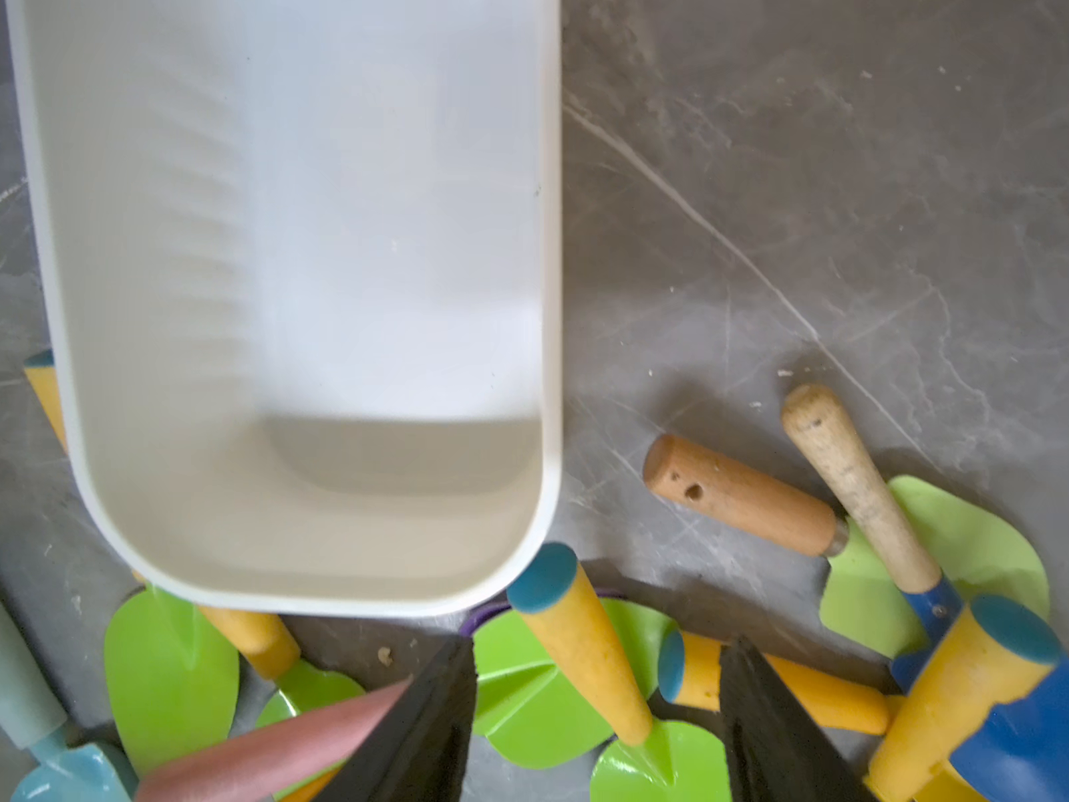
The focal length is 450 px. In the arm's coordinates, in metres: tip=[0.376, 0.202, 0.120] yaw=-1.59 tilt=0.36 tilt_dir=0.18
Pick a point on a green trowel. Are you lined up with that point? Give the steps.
Green trowel: at (563, 611)
Where the gripper would land: (604, 492)
Offset right in the image ≈ -0.012 m
Offset up in the image ≈ -0.019 m
Image right, in the arm's axes = (cos(yaw), sin(yaw)) = (cos(-1.59), sin(-1.59)) = (-0.019, -1.000)
Image up, in the arm's axes = (-sin(yaw), cos(yaw)) = (1.000, -0.019)
Move = offset right × image right + offset up × image up = -0.012 × (-0.019, -1.000) + (-0.019) × (1.000, -0.019) = (-0.019, 0.012) m
Goal = tip + move = (0.376, 0.202) + (-0.019, 0.012) = (0.357, 0.214) m
Distance to move = √((-0.019)² + 0.012²) = 0.022 m
Lined up (within 0.02 m)? 0.022 ≥ 0.02, so no
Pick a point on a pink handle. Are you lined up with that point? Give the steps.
Pink handle: at (282, 750)
Where the gripper would land: (604, 492)
Offset right in the image ≈ -0.118 m
Offset up in the image ≈ -0.079 m
Image right, in the arm's axes = (cos(yaw), sin(yaw)) = (cos(-1.59), sin(-1.59)) = (-0.019, -1.000)
Image up, in the arm's axes = (-sin(yaw), cos(yaw)) = (1.000, -0.019)
Move = offset right × image right + offset up × image up = -0.118 × (-0.019, -1.000) + (-0.079) × (1.000, -0.019) = (-0.077, 0.120) m
Goal = tip + move = (0.376, 0.202) + (-0.077, 0.120) = (0.299, 0.322) m
Distance to move = √((-0.077)² + 0.120²) = 0.143 m
Lined up (within 0.02 m)? 0.143 ≥ 0.02, so no
